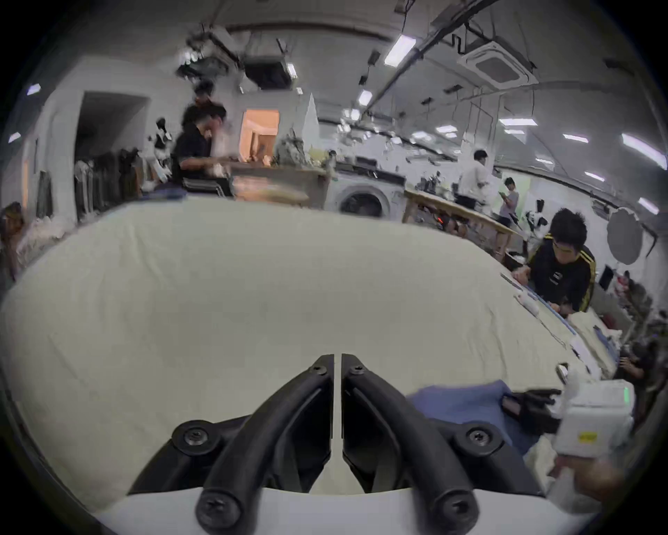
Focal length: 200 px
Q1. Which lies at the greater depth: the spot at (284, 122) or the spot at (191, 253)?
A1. the spot at (284, 122)

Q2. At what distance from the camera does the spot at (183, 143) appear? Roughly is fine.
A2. 41 inches

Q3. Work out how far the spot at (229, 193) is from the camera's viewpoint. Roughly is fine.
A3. 54 inches

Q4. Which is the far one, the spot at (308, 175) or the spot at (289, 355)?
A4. the spot at (308, 175)

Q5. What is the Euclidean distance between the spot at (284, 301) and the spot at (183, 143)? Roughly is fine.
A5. 65 inches

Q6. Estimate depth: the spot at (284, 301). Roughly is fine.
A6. 13 inches

